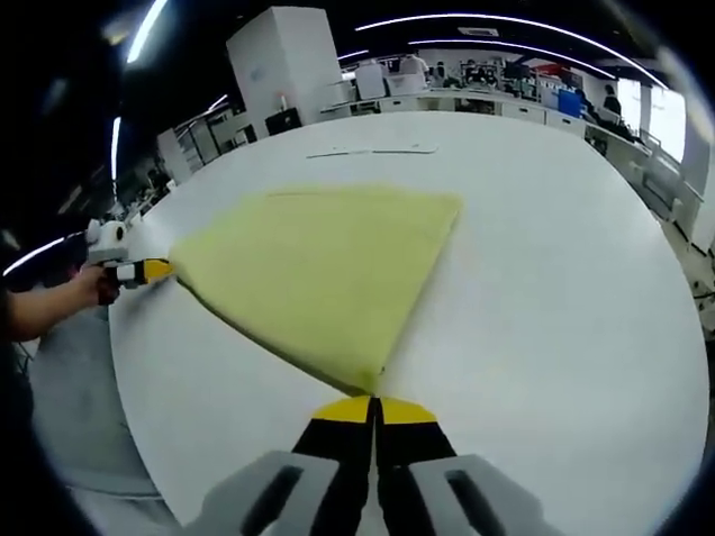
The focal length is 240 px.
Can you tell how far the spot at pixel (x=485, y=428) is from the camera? 0.087 m
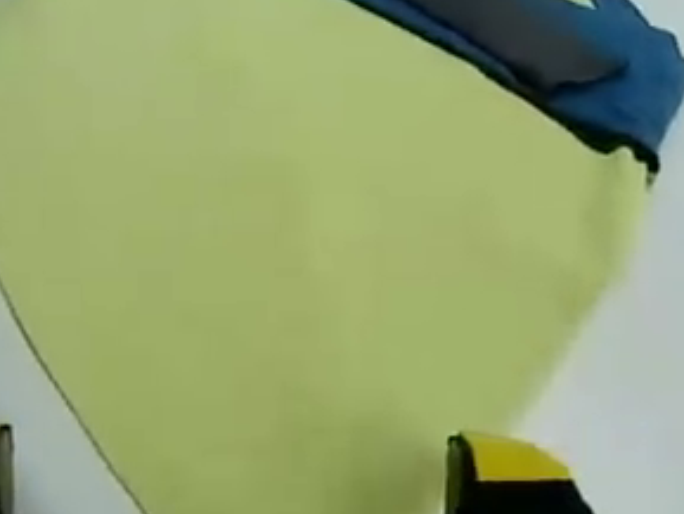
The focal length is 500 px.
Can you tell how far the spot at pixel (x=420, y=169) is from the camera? 0.195 m
